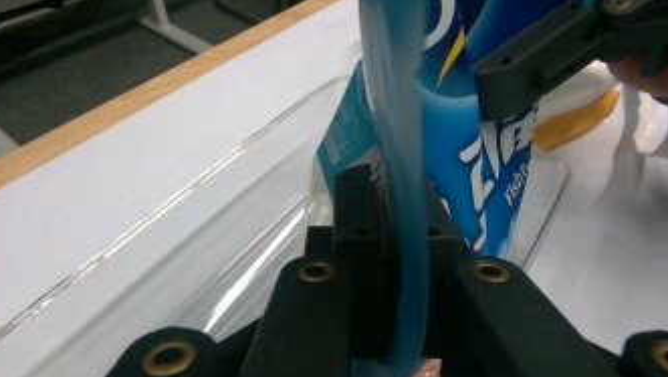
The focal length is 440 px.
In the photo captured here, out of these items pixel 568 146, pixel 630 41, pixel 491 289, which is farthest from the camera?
pixel 568 146

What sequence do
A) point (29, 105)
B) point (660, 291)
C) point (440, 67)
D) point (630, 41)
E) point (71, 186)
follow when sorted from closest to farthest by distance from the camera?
point (440, 67), point (630, 41), point (660, 291), point (71, 186), point (29, 105)

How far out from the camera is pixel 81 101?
1.460 meters

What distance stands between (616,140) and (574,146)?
0.140 feet

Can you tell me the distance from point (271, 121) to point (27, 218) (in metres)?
0.197

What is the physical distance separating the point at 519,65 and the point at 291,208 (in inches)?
8.45

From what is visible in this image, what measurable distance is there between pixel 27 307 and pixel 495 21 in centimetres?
29.1

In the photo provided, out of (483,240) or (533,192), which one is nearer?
(483,240)

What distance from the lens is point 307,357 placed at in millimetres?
55

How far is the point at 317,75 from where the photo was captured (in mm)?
444

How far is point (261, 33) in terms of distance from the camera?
545 mm

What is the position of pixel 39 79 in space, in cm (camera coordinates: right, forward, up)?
(-103.9, 154.4, 38.5)

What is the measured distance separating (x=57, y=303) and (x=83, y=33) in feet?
6.155

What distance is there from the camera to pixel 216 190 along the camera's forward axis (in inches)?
13.00

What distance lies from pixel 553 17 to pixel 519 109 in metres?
0.029

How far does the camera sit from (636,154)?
36.9 cm

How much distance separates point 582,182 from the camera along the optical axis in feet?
1.130

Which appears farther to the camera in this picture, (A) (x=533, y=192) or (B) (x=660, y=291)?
(A) (x=533, y=192)

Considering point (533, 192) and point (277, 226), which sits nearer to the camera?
point (277, 226)

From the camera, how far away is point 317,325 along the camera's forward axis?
0.199 feet

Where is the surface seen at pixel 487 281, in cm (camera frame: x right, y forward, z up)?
(2.5, 7.1, -1.5)

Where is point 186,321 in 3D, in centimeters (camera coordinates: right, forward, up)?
(-8.6, 25.6, -7.8)

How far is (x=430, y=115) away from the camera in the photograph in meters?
0.098
